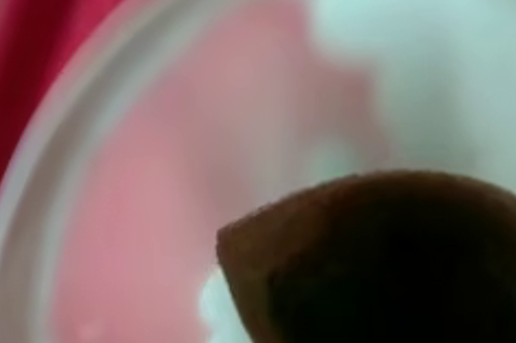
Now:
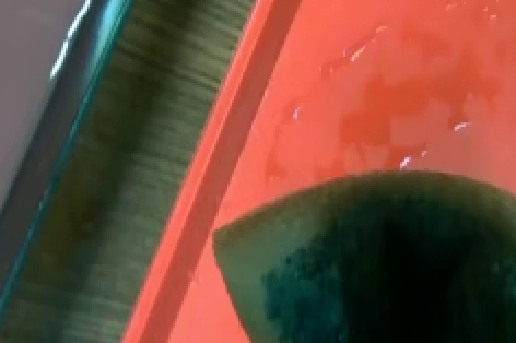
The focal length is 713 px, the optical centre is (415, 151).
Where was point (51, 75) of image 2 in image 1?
out of view
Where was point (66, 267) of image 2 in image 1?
out of view
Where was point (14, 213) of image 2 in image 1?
out of view
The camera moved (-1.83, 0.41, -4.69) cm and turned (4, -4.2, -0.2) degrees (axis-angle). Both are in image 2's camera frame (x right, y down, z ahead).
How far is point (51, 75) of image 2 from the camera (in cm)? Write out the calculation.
Same point in image 1: out of view, so can't triangulate
Estimated depth: about 17.0 cm
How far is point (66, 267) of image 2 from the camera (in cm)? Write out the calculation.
Same point in image 1: out of view, so can't triangulate
Estimated depth: about 18.0 cm
